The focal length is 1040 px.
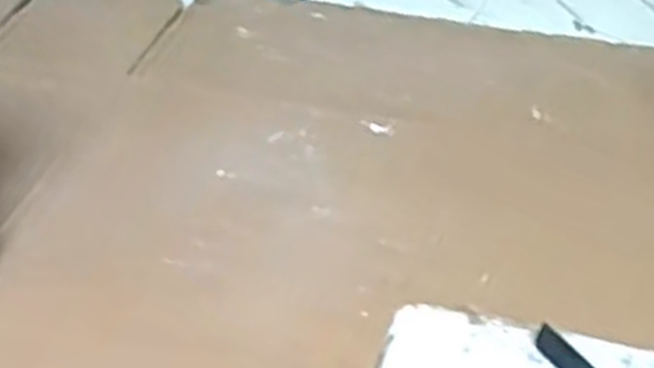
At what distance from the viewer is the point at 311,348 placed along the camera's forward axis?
71.0cm

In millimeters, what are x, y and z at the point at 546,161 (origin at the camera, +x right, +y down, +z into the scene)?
(179, -18, 841)

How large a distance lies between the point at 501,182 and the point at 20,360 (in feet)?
1.240

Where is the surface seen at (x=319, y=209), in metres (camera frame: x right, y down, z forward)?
(-0.005, 0.020, 0.814)

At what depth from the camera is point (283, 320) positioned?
730 mm

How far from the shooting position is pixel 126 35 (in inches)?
39.64

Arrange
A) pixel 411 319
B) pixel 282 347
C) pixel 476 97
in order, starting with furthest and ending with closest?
1. pixel 476 97
2. pixel 282 347
3. pixel 411 319

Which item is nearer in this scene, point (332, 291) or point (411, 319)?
point (411, 319)

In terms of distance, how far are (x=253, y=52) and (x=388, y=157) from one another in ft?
0.656

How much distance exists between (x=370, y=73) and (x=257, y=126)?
11.8cm

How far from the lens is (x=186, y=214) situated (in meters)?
0.811

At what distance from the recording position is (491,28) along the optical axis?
0.974m

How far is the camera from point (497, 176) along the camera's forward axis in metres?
0.827

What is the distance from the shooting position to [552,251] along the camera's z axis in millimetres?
767

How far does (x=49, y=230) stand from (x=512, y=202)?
0.352 meters

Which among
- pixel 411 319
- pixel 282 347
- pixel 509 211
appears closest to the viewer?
pixel 411 319

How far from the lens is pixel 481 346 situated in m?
0.580

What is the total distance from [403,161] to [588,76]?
0.200m

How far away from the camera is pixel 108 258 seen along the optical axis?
0.768m

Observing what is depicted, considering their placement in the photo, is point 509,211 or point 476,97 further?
point 476,97

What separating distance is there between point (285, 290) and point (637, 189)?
0.290 meters

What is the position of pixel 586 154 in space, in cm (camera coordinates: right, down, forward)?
(21.3, -2.4, 84.3)

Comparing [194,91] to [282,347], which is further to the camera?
[194,91]
